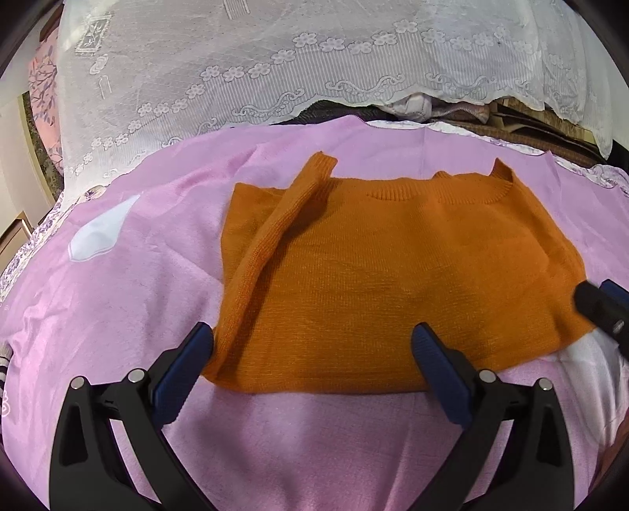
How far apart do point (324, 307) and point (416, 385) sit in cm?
6.4

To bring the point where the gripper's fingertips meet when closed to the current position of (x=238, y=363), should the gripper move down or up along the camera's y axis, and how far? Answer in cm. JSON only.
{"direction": "down", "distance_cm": 2.0}

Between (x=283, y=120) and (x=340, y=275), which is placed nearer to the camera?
(x=340, y=275)

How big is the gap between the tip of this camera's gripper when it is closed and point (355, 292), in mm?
29

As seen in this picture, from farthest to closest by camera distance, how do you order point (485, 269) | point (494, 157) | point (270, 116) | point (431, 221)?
1. point (270, 116)
2. point (494, 157)
3. point (431, 221)
4. point (485, 269)

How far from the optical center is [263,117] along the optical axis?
490 millimetres

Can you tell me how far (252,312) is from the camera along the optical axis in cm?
12.9

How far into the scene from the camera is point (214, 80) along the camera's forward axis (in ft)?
1.373

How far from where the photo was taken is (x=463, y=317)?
0.107 m

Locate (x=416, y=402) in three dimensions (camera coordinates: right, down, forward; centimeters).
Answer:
(5.0, 7.0, 9.4)

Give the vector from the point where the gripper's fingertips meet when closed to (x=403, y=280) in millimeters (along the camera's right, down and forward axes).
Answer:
(52, -22, 1)

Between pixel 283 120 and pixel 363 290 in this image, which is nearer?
pixel 363 290

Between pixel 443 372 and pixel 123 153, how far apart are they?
0.801 metres

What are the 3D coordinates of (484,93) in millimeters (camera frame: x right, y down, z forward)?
(373, -358, 329)

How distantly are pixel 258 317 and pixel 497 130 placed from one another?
0.611 meters

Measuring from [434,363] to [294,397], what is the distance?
6.9 centimetres

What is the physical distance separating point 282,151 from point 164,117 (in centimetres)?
43.5

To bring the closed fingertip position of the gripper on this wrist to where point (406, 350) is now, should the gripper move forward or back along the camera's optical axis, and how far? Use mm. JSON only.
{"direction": "back", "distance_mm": 24}

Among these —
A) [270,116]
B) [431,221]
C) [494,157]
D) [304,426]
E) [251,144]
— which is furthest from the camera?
[270,116]

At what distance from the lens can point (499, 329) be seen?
0.319ft

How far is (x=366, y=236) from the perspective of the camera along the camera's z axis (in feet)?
0.525

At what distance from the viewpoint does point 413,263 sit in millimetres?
138

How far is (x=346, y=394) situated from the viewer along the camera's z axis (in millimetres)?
104

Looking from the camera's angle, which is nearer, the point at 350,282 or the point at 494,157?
the point at 350,282

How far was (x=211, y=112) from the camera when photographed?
47.6 cm

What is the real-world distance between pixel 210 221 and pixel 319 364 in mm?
162

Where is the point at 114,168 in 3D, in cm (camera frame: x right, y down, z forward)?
(-58.1, -26.3, 49.4)
